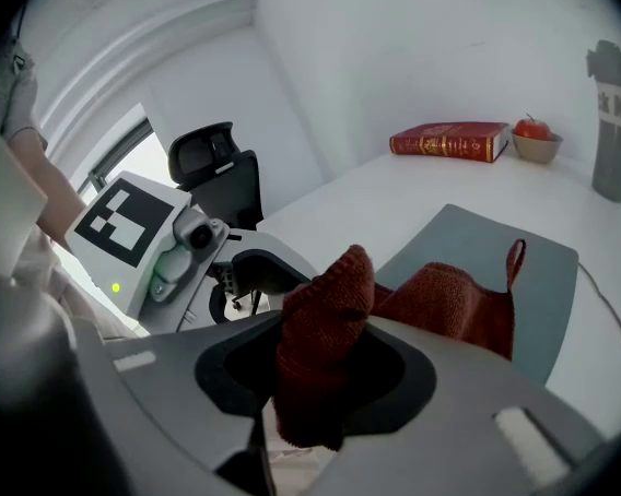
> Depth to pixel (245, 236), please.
15.0 cm
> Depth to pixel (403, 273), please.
13.5 cm
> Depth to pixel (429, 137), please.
27.5 cm
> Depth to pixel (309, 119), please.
99.4 cm
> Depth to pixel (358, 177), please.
37.6 cm
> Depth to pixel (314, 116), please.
91.8 cm
